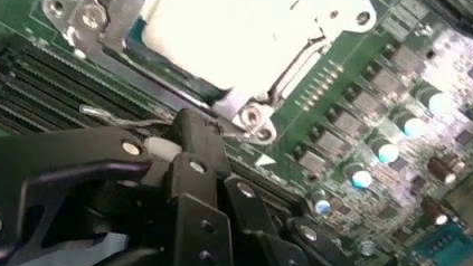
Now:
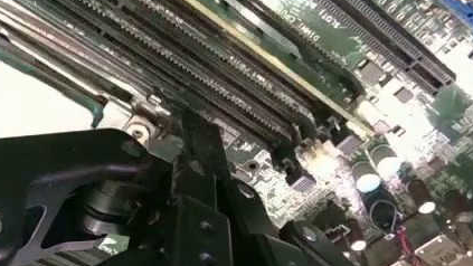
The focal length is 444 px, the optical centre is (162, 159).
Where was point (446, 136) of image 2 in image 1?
out of view
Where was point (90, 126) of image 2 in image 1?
[290, 5]
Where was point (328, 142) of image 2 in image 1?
out of view
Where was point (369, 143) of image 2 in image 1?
out of view
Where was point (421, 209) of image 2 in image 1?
out of view
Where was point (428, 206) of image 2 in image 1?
out of view
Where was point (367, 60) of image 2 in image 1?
out of view
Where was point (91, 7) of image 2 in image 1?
out of view
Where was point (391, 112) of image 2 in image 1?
out of view
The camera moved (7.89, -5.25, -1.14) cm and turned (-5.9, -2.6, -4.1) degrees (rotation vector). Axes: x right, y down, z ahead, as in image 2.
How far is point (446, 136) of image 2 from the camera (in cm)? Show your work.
Same point in image 1: out of view, so can't triangulate
Depth: about 15.6 cm
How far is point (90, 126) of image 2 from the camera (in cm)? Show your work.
Same point in image 1: (290, 5)
Lens distortion: small
Corrected for the turn = (290, 5) rotated by (5.9, 2.6, 4.1) degrees = (331, -40)
Parallax in x = 331 - 90 = 241 px
Pixels from centre = 331 - 162 = 169 px
Depth = (focal length * move right - pixels from centre * move ahead) / parallax = (444 * 7.89 - 169 * (-1.14)) / 241 = (3503.16 - (-192.66)) / 241 = 3695.82 / 241 = 15.3 cm
